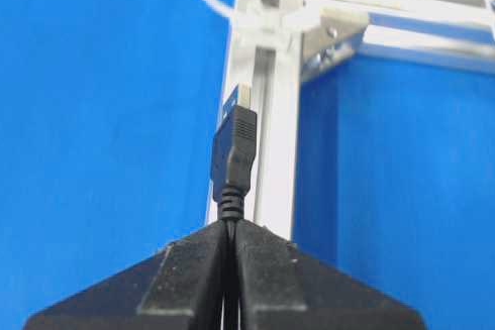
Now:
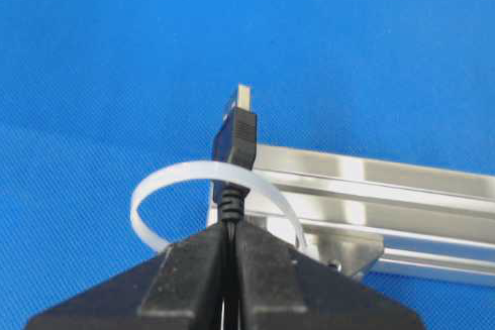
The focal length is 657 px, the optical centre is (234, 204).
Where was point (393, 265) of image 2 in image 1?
[377, 48]
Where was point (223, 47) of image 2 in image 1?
out of view
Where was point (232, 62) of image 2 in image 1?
out of view
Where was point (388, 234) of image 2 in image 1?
[374, 11]
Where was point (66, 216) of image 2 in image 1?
[125, 13]
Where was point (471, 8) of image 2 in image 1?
out of view
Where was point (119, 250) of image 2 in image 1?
[166, 37]
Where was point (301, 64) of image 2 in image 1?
out of view
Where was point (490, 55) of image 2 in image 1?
out of view
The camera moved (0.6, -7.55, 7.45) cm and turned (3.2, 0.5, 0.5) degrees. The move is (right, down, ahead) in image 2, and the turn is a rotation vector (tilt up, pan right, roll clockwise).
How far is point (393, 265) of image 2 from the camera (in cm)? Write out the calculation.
Match in image 1: (377, 48)
Lens distortion: small
Without the rotation = (377, 48) rotated by (-3.2, -0.5, -0.5) degrees = (368, 85)
Disparity in y = 85 − 265 = -180 px
Pixels from centre = 85 − 204 = -119 px
Depth = (focal length × move down − pixels from centre × move ahead) ÷ disparity = (657 × (-7.55) − (-119) × 7.45) ÷ (-180) = (-4960.35 − (-886.55)) ÷ (-180) = -4073.8 ÷ (-180) = 22.6 cm
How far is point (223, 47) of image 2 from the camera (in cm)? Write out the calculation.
Match in image 1: out of view, so can't triangulate
Estimated depth ≈ 28.3 cm
